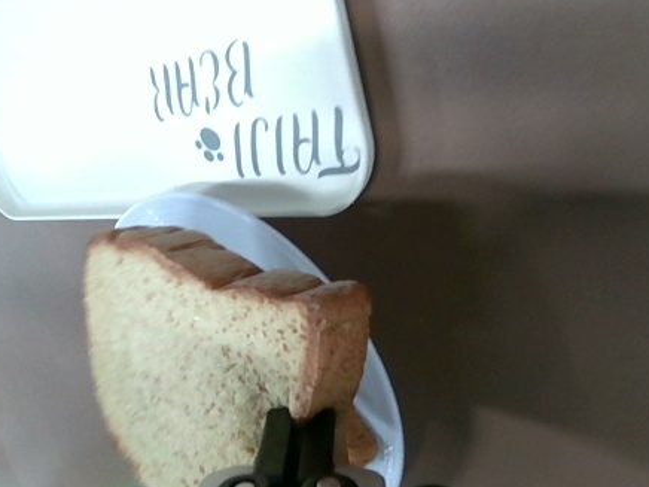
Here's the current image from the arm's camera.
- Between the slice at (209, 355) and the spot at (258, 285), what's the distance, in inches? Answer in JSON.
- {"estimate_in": 1.2}
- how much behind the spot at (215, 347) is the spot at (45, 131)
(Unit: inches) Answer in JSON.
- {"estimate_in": 9.2}
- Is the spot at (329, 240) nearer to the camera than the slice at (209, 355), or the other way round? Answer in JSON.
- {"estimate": "slice at (209, 355)"}
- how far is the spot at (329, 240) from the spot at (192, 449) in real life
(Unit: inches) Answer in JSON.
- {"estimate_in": 5.0}
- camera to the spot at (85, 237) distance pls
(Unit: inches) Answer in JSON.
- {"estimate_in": 17.1}
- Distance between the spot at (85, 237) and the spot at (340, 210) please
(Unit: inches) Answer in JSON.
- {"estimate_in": 9.9}
